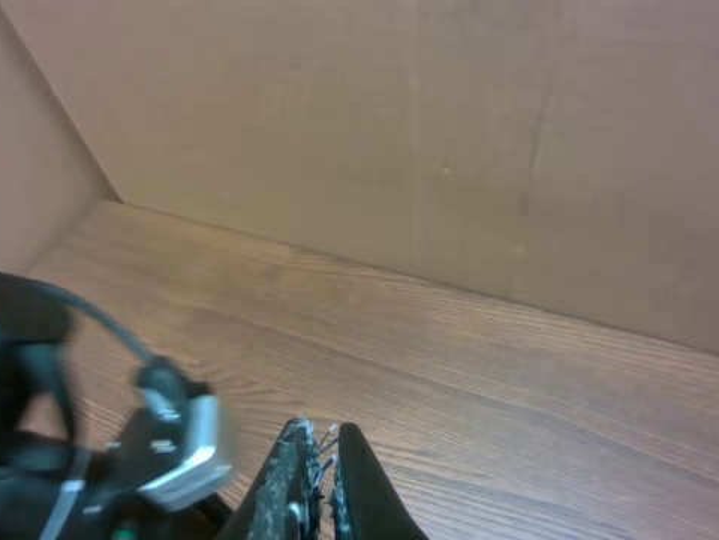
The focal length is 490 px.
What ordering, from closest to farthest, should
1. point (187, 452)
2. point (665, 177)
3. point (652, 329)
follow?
1. point (187, 452)
2. point (665, 177)
3. point (652, 329)

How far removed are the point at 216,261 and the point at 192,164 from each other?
178mm

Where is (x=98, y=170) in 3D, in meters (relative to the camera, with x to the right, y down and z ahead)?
(-0.578, -0.220, 1.037)

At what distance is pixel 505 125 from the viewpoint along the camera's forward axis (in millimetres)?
532

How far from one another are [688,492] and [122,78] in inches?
36.43

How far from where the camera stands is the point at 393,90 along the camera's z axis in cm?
55.6

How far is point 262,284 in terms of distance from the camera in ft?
2.71

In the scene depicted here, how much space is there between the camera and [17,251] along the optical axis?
0.92m

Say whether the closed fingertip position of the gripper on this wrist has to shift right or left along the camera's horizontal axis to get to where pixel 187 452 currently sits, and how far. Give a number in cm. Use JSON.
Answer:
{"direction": "left", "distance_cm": 7.7}

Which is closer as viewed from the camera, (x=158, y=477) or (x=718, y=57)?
(x=158, y=477)

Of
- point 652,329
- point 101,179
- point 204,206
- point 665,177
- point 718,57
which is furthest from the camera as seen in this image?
point 101,179

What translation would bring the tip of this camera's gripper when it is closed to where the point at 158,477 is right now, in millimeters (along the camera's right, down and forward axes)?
(-93, 67, 137)

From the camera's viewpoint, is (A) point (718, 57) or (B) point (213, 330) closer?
(A) point (718, 57)

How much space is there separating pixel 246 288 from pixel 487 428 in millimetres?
442

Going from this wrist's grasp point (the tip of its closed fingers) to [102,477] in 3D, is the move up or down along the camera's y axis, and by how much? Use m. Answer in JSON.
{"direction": "down", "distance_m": 0.075}

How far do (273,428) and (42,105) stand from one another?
0.77 metres

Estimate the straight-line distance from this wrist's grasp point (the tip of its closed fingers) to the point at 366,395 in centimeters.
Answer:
59.2

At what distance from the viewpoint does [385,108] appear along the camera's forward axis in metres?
0.58

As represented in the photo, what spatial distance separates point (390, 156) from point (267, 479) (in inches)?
23.24

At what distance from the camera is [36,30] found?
0.73 m

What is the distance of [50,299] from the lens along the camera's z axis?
9.33 inches

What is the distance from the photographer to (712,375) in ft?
2.06

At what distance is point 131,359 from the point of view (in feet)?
2.50

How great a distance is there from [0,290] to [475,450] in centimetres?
54.0

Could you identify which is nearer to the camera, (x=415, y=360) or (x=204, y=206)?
(x=415, y=360)

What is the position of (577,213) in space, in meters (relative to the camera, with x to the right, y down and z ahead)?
(0.253, -0.066, 0.578)

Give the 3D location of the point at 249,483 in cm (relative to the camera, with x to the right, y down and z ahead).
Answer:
(-14.1, 27.2, 61.3)
